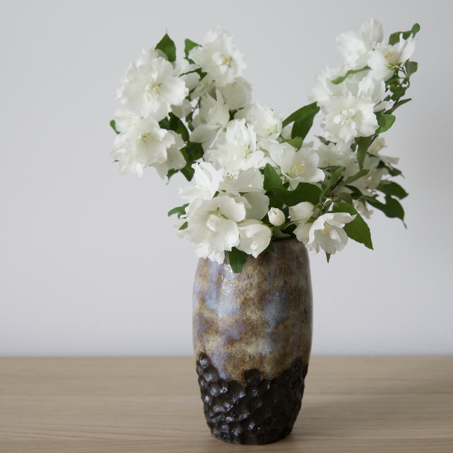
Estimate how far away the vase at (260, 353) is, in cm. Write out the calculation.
Opposite edges: (273, 242), (273, 441)
Real span ≈ 18.7 cm
Span in the image = 441 - 242 = 199 px
Focal length ≈ 920 px
Distance from the camera = focal length * real span / span in the image = 920 * 18.7 / 199 = 86.5 cm
